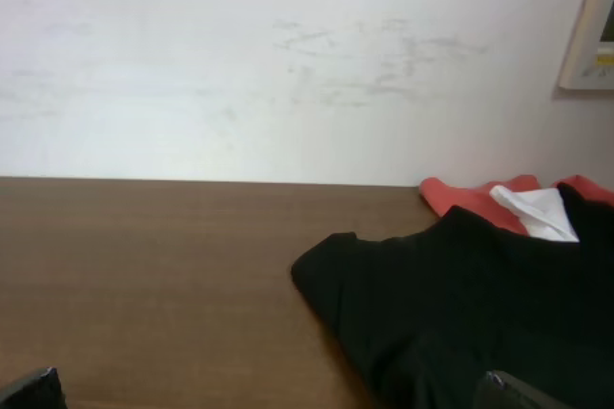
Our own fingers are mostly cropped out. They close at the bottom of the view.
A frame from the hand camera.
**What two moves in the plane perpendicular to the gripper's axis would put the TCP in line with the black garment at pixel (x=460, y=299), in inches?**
6.5 in to the right, 5.5 in down

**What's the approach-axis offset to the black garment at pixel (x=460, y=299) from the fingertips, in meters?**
approx. 0.251 m

